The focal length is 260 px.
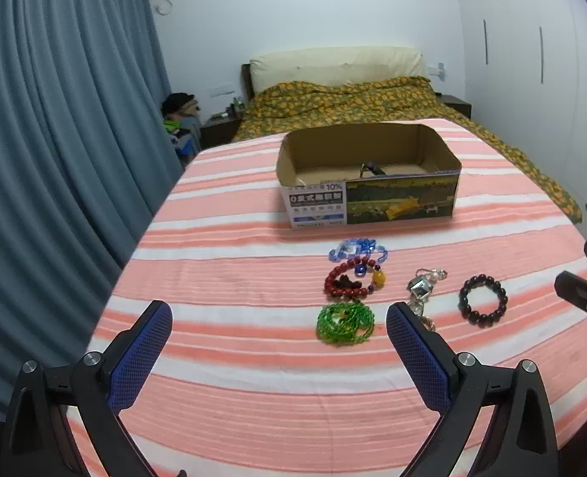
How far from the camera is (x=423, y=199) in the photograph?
0.356 metres

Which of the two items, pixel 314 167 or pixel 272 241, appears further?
pixel 314 167

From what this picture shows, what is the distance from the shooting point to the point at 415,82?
1.862m

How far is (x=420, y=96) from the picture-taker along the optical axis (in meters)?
1.791

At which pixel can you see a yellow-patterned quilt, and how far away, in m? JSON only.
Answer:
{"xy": [342, 99], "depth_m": 1.891}

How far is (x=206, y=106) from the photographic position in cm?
230.0

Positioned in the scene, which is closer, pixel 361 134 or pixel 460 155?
pixel 361 134

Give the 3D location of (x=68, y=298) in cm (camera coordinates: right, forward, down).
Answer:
(-110.5, 89.5, 31.1)

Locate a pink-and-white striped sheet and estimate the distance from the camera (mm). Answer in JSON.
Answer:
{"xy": [238, 371], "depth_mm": 245}

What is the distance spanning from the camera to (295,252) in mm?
369

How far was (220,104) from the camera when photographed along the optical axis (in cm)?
230.6

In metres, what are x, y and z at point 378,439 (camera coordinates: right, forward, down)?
(0.080, 0.173, 0.181)

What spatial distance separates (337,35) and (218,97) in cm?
132.9

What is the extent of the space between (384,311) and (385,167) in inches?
13.37

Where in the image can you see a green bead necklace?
(345, 323)

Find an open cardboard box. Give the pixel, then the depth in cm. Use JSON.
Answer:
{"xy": [368, 178], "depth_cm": 33.9}

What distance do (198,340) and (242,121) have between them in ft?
6.685

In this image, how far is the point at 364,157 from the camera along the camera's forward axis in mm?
516

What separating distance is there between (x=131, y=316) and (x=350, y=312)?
0.990ft

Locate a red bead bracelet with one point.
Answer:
[347, 279]

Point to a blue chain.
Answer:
[357,250]

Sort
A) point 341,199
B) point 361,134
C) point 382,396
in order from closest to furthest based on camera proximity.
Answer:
point 382,396 → point 341,199 → point 361,134

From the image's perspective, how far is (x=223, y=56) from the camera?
6.407 ft
